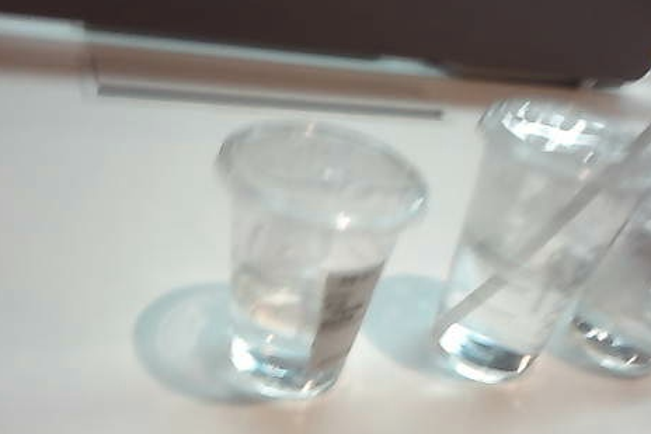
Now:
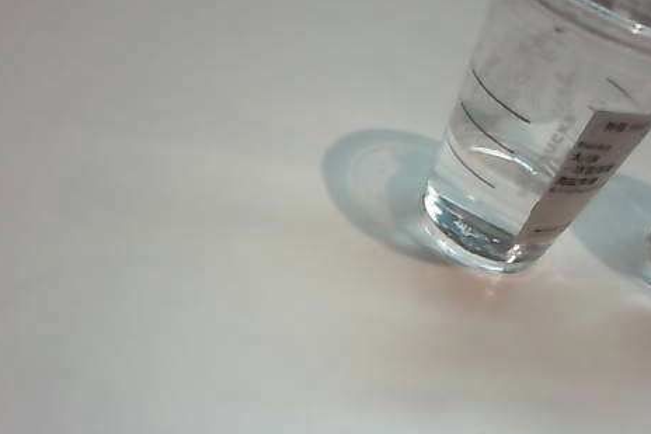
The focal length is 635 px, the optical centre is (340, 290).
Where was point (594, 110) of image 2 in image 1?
[327, 272]
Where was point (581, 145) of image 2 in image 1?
[328, 298]
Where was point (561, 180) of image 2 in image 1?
[324, 324]
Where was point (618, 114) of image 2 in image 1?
[346, 271]
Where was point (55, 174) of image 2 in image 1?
out of view
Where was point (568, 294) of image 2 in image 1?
[369, 401]
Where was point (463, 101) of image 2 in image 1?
[234, 272]
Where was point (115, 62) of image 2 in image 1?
out of view
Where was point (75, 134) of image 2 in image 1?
out of view
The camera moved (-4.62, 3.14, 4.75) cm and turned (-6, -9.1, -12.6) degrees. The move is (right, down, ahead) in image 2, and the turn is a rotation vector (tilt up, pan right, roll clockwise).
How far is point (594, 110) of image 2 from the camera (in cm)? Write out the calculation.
Same point in image 1: (327, 272)
Lens distortion: small
Corrected for the turn = (327, 272) rotated by (6, 9.1, 12.6) degrees = (440, 214)
Parallax in x = 440 − 594 = -154 px
Pixels from centre = 440 − 340 = 100 px
Depth = (focal length × move right − pixels from centre × move ahead) / parallax = (635 × (-4.62) − 100 × 4.75) / (-154) = (-2933.7 − 475) / (-154) = -3408.7 / (-154) = 22.1 cm
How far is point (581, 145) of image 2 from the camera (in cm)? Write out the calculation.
Same point in image 1: (328, 298)
Lens distortion: small
Corrected for the turn = (328, 298) rotated by (6, 9.1, 12.6) degrees = (435, 240)
Parallax in x = 435 − 581 = -146 px
Pixels from centre = 435 − 340 = 95 px
Depth = (focal length × move right − pixels from centre × move ahead) / parallax = (635 × (-4.62) − 95 × 4.75) / (-146) = (-2933.7 − 451.25) / (-146) = -3384.95 / (-146) = 23.2 cm
